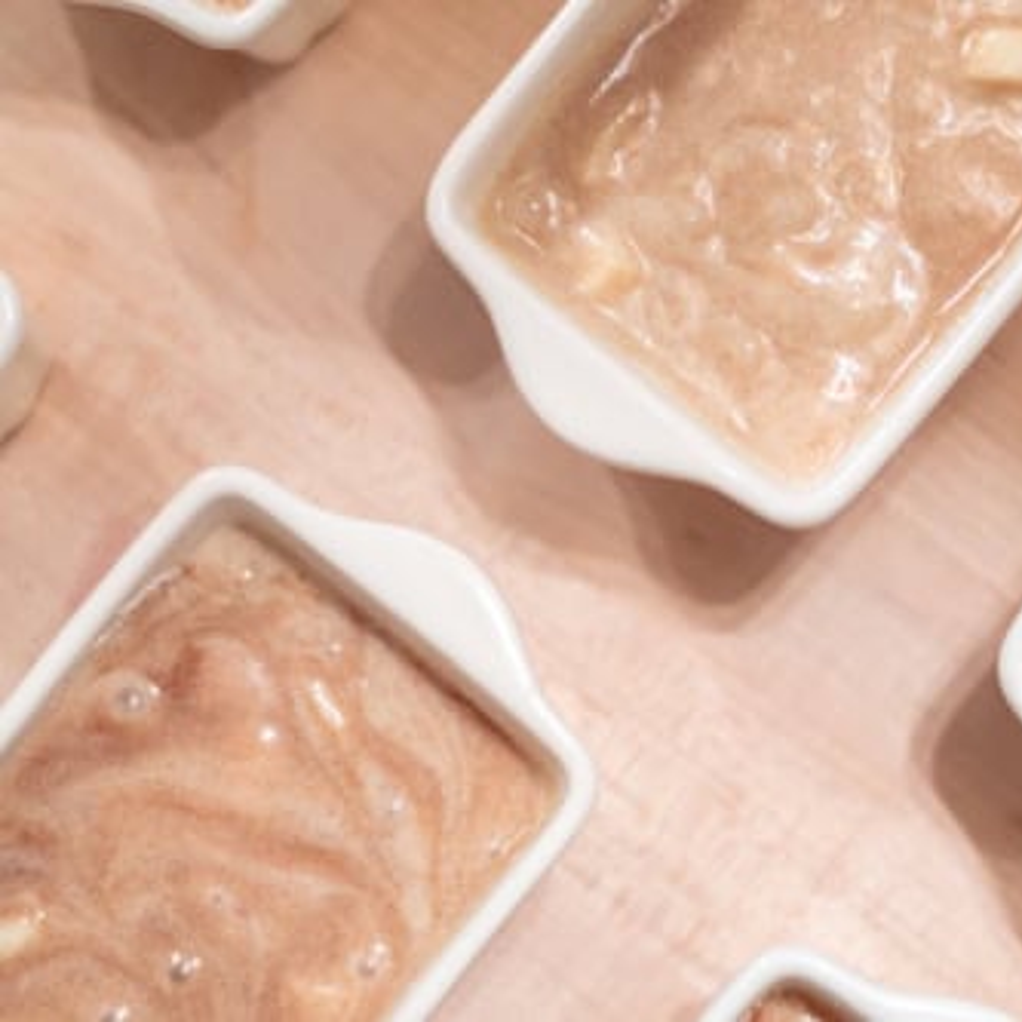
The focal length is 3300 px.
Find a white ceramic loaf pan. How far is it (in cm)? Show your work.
Location: (833, 992)
Edge pixels: (731, 983), (1008, 1020)
Span in the image = sqrt((1008 - 731)**2 + (1020 - 983)**2) = 279 px
Actual span ~ 5.5 cm
Depth = focal length * actual span / span in the image = 3300 * 5.5 / 279 = 65.1 cm
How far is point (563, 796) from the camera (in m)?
0.655
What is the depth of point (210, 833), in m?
0.661
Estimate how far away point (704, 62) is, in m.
0.685
